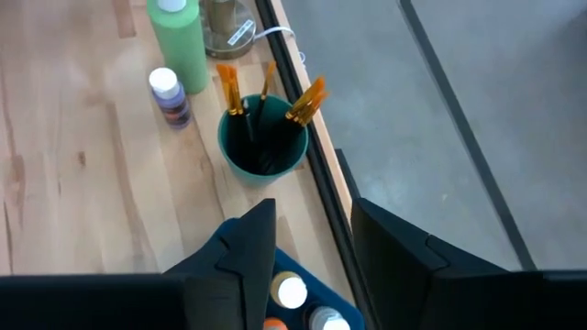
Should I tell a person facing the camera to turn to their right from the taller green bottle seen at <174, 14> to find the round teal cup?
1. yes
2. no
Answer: 2. no
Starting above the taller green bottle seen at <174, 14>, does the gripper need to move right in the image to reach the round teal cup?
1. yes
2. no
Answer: 1. yes
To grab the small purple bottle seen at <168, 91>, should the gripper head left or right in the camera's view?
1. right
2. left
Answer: 2. left
